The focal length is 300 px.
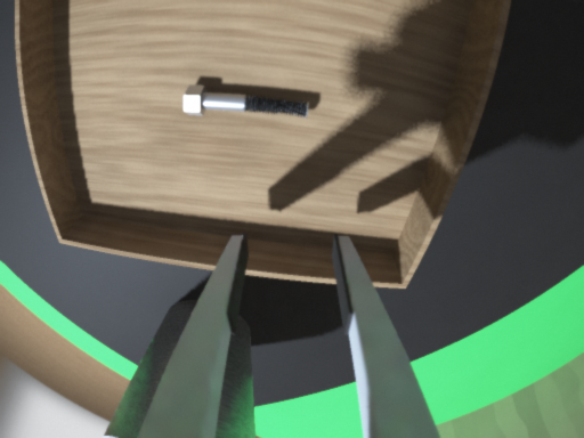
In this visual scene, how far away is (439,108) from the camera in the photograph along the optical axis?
95 mm

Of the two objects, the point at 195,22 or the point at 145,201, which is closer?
the point at 195,22

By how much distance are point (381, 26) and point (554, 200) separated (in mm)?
132

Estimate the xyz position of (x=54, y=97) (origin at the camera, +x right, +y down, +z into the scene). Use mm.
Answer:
(-99, -50, 88)

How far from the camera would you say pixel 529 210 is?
0.401 ft

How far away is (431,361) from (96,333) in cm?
28.4

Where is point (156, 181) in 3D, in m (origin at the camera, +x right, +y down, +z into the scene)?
(-0.056, -0.015, 0.114)

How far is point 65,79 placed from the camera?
8.6 cm

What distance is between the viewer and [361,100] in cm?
9.5

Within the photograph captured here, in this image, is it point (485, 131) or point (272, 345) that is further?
point (272, 345)

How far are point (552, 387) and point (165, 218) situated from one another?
53.8 centimetres

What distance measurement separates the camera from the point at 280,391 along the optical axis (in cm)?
23.8

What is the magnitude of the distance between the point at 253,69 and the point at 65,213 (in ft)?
0.350

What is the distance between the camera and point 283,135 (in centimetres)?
10.3

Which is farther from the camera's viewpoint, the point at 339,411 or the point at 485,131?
the point at 339,411

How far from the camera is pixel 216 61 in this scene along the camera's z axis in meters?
0.088

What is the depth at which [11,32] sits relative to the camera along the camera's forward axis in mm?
71
